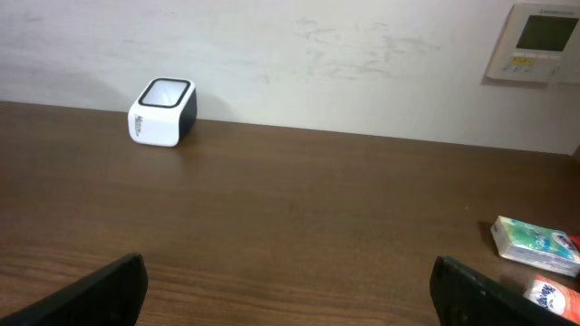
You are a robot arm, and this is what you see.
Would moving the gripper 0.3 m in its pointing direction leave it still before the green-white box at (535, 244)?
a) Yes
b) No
b
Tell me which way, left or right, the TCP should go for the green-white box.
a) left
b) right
b
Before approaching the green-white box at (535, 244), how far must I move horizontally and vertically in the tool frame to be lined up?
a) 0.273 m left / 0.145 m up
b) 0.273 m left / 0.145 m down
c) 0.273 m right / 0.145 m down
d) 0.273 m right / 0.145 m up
c
